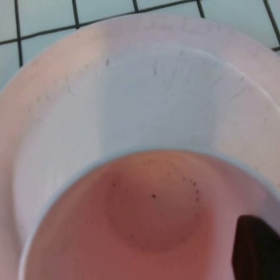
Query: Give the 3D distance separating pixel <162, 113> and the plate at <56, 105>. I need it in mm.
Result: 65 millimeters
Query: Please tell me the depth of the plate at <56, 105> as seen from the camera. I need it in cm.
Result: 21.5 centimeters
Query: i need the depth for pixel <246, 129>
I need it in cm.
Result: 20.3 centimeters
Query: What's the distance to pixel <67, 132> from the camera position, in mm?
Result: 210 millimeters
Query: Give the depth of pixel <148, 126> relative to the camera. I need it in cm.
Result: 20.6 centimeters
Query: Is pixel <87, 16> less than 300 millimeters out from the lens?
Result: Yes
